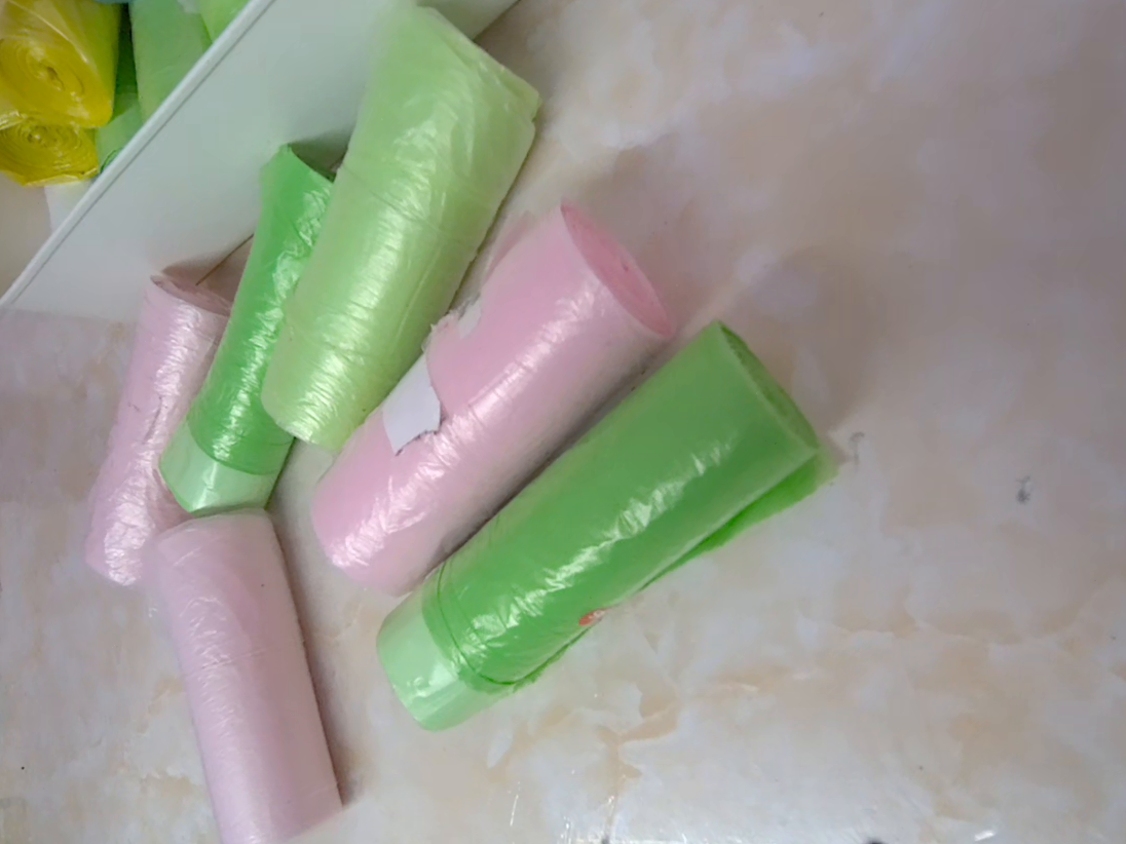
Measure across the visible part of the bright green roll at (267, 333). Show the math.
Actual span: about 14.0 cm
Edges: (206, 509), (323, 175)
Apparent span = sqrt((323 - 206)^2 + (509 - 175)^2) = 354 px
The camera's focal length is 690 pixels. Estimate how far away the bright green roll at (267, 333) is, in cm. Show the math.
Depth = focal length * actual span / apparent span = 690 * 14.0 / 354 = 27.3 cm
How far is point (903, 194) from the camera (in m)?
0.181
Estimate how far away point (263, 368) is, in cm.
27.8
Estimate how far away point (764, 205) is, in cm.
20.2
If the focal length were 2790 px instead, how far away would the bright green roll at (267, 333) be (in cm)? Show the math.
Depth = focal length * actual span / apparent span = 2790 * 14.0 / 354 = 110.3 cm
